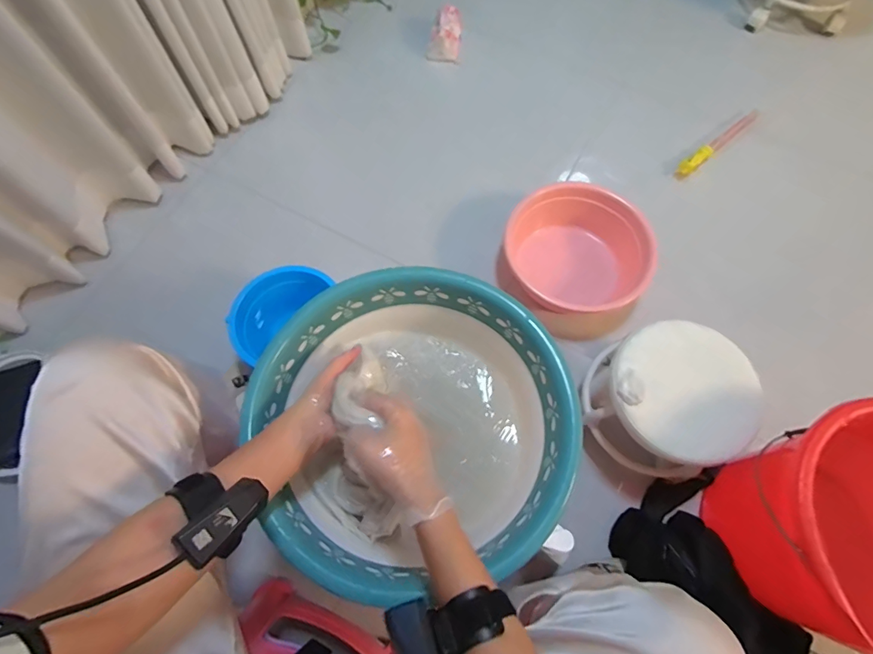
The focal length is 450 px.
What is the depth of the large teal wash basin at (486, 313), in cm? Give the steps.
Edge pixels: (239, 435), (581, 435)
Actual size ≈ 42.3 cm
Size in the image = 581 − 239 = 342 px
Depth = focal length × actual size / size in the image = 450 × 42.3 / 342 = 55.7 cm
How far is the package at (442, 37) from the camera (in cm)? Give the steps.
Edge pixels: (452, 5), (441, 62)
Actual size ≈ 16.4 cm
Size in the image = √((452 − 441)² + (62 − 5)²) = 58 px
Depth = focal length × actual size / size in the image = 450 × 16.4 / 58 = 127.2 cm
